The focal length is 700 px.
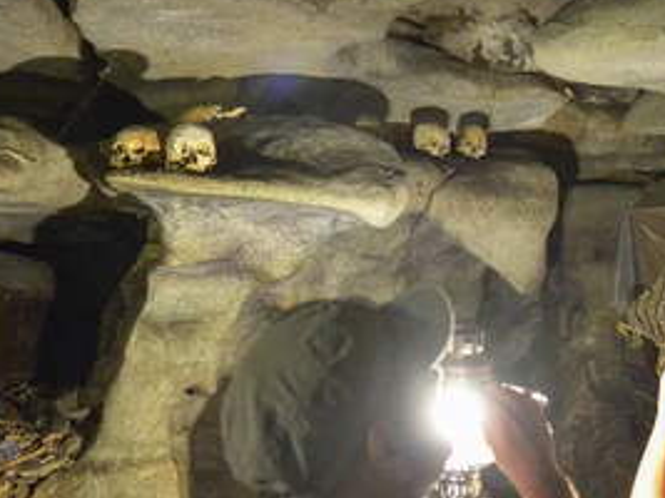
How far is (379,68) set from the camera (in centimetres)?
472

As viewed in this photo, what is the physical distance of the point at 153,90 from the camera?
5.02m

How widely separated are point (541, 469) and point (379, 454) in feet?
1.82

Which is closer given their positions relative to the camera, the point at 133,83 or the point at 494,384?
the point at 494,384

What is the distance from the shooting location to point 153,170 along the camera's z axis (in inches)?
167

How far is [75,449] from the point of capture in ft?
17.1

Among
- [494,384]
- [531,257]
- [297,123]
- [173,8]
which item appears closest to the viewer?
[494,384]

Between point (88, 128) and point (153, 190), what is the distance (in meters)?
1.45

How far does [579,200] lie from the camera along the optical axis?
6456mm

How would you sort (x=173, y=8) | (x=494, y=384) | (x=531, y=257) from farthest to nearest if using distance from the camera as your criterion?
(x=531, y=257) → (x=173, y=8) → (x=494, y=384)

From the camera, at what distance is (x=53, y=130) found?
536 cm

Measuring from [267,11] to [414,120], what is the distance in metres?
1.88

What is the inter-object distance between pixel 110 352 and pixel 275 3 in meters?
3.16

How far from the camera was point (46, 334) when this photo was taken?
6.86 meters

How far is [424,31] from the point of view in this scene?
4.76m

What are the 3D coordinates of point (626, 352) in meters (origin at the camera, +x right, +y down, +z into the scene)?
(2.76, 0.97, 6.43)

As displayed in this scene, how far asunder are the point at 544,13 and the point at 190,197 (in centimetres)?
260

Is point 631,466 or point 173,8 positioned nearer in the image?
point 173,8

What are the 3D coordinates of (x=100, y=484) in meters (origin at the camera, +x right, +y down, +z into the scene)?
(-1.65, 1.69, 5.09)

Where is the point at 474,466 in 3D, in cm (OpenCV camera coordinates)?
(46, 70, 223)

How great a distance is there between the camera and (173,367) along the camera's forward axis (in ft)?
17.2

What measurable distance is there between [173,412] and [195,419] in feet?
0.79

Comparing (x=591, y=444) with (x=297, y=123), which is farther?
(x=591, y=444)
